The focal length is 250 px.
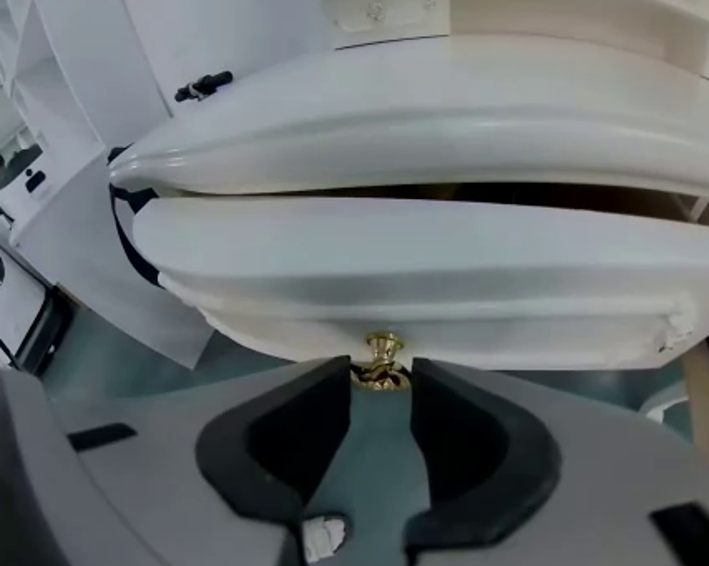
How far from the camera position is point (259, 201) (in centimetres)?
12.1

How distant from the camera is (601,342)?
0.336 feet

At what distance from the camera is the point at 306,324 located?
0.124 m

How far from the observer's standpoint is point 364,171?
9.1 cm

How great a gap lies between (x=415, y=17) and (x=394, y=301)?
13.77 inches

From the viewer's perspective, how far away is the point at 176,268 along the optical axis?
4.70 inches

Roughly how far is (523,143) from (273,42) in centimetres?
60.5

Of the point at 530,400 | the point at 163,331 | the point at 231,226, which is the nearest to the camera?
the point at 530,400

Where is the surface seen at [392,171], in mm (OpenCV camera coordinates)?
(14, -42, 89)

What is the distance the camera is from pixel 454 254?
87 mm

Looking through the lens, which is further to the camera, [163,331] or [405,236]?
[163,331]

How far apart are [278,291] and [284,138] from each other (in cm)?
6.4

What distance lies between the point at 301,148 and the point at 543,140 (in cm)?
9.0

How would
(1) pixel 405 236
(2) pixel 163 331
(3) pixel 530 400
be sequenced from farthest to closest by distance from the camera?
(2) pixel 163 331
(1) pixel 405 236
(3) pixel 530 400

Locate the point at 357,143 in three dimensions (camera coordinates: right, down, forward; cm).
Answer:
(0.0, -5.0, 8.2)

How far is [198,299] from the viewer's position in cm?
13.0

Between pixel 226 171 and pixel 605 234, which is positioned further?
pixel 226 171

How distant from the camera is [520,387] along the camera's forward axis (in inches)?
2.89

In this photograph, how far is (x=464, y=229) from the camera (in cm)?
8.9

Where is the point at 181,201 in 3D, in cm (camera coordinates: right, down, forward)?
(-10.9, -4.6, 13.7)

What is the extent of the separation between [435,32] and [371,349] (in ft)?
1.206

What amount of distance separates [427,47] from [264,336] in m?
0.286
